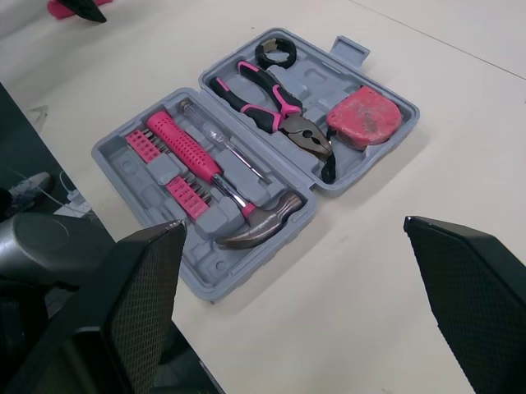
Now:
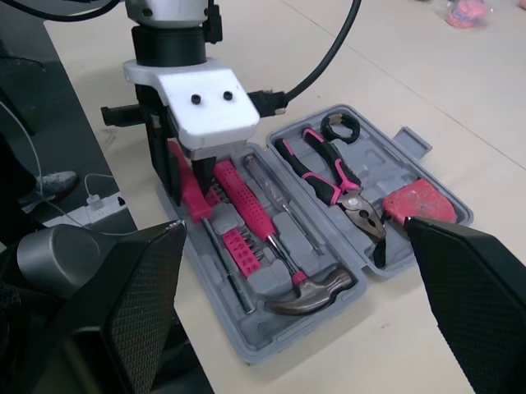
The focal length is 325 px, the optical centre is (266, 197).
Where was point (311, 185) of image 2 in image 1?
[251, 116]
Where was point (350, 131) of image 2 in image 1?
[286, 55]
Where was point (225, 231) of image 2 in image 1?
[168, 180]
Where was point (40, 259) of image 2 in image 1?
[6, 252]
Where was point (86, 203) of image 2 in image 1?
[68, 201]
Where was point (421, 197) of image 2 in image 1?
[364, 104]
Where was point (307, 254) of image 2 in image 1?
[254, 186]
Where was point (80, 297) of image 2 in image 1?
on the gripper
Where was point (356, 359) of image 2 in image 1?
[317, 276]
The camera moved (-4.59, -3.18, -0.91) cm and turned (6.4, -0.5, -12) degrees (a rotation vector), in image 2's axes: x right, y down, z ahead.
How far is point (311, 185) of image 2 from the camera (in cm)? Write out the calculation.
In image 1: (251, 116)
Lens distortion: small
Without the rotation = (251, 116) rotated by (-6.4, 0.5, 12) degrees = (267, 152)
Disparity in x = 267 − 311 = -44 px
Pixels from centre = 267 − 266 = 1 px
Depth = (focal length × move right − pixels from centre × move ahead) / disparity = (325 × (-4.59) − 1 × (-0.91)) / (-44) = (-1491.75 − (-0.91)) / (-44) = -1490.84 / (-44) = 33.9 cm
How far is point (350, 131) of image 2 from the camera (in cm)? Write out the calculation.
In image 1: (286, 55)
Lens distortion: small
Without the rotation = (286, 55) rotated by (-6.4, 0.5, 12) degrees = (312, 103)
Disparity in x = 312 − 350 = -38 px
Pixels from centre = 312 − 266 = 46 px
Depth = (focal length × move right − pixels from centre × move ahead) / disparity = (325 × (-4.59) − 46 × (-0.91)) / (-38) = (-1491.75 − (-41.86)) / (-38) = -1449.89 / (-38) = 38.2 cm
